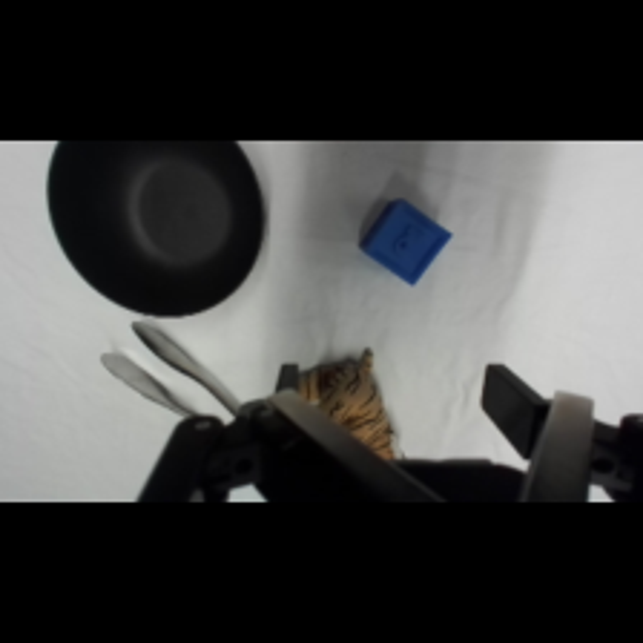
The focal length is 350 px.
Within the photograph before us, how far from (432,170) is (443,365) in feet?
0.673

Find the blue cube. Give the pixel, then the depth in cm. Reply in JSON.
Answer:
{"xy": [406, 239], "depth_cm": 30.6}

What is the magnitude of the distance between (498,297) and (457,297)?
4.3cm

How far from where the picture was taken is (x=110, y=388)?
0.396 m

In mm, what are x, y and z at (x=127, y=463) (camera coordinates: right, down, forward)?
(-238, 169, 424)

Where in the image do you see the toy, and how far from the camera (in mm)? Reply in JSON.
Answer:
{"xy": [348, 406], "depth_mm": 382}

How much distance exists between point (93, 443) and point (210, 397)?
0.521ft

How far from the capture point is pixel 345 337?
37.9 cm

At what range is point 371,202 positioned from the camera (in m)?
0.340

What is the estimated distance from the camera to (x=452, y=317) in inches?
14.73

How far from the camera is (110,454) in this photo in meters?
0.421

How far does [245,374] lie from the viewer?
0.391 metres

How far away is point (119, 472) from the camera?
1.403 feet

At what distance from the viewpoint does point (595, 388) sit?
40.1cm

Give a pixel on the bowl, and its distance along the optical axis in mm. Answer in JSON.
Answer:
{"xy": [156, 222], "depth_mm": 342}

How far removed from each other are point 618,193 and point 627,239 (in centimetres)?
4.8

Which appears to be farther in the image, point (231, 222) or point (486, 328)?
point (486, 328)

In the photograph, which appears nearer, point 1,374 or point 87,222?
point 87,222

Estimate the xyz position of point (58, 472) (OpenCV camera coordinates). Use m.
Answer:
(-0.324, 0.180, 0.427)

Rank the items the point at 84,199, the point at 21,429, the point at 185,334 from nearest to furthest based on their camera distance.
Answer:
the point at 84,199
the point at 185,334
the point at 21,429
